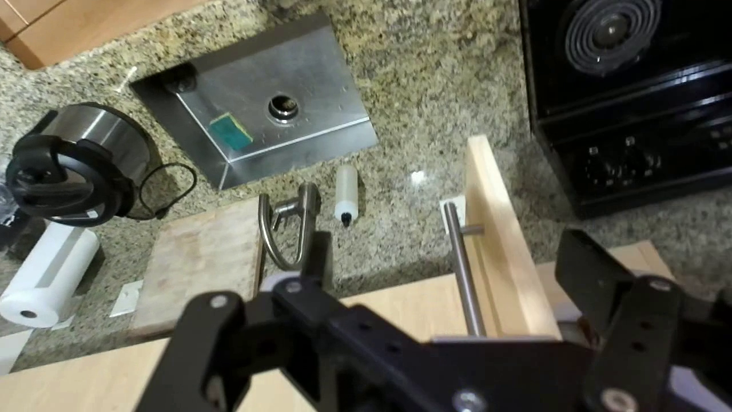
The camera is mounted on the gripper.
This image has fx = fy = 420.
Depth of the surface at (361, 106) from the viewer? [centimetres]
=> 125.6 cm.
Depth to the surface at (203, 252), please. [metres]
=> 1.219 m.
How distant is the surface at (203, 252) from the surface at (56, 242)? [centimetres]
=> 47.0 cm.
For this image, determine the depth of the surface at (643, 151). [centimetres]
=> 87.7 cm.
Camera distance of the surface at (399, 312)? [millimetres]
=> 587 mm.
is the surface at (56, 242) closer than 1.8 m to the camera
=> Yes.
